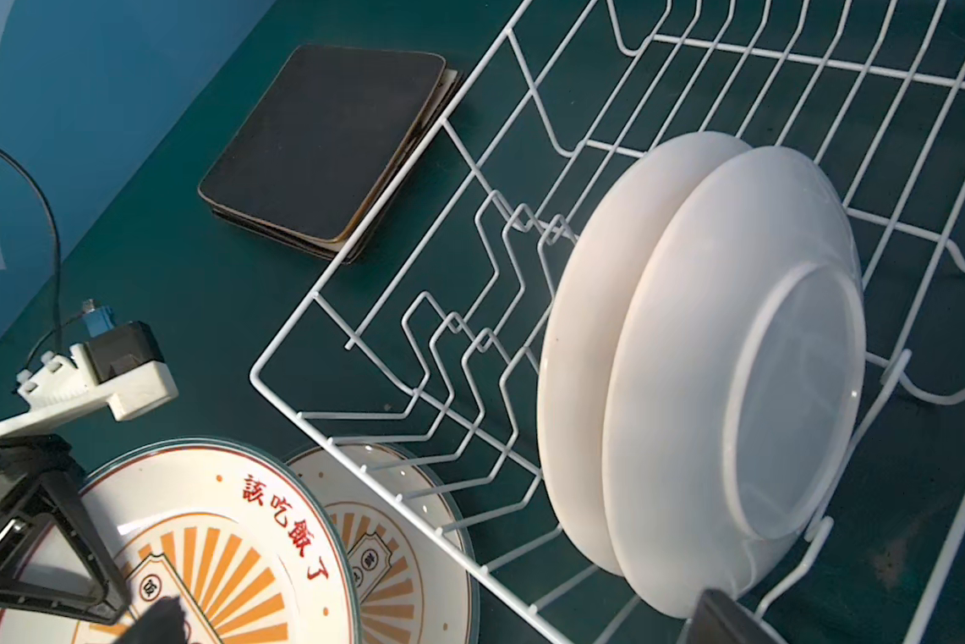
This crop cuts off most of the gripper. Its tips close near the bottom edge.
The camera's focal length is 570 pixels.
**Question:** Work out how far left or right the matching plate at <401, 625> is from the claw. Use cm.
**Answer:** Around 1.2 centimetres to the left.

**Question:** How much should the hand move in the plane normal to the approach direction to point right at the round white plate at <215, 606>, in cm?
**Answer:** You'd move 11.0 centimetres to the left and 18.7 centimetres down.

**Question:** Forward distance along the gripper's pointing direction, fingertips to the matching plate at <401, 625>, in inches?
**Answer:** I'd say 6.5 inches.

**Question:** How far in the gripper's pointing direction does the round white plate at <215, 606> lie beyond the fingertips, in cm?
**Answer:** Something like 14.0 centimetres.

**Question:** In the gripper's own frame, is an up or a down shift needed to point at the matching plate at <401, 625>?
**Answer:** In the gripper frame, pointing straight at the matching plate at <401, 625> requires the gripper to move down.

